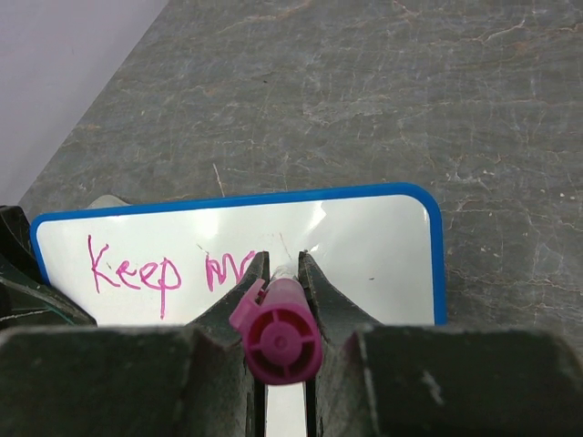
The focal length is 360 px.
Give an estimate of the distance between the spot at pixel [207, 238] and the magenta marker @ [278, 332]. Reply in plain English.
roughly 16.4 centimetres

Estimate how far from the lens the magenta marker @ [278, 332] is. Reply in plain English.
Roughly 7.4 centimetres from the viewpoint.

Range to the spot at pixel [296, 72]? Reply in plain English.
Roughly 46.9 centimetres from the viewpoint.

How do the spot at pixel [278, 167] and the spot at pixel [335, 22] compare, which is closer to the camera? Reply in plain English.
the spot at pixel [278, 167]

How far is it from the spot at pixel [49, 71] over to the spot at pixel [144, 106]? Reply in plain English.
I'd say 22.8 centimetres.

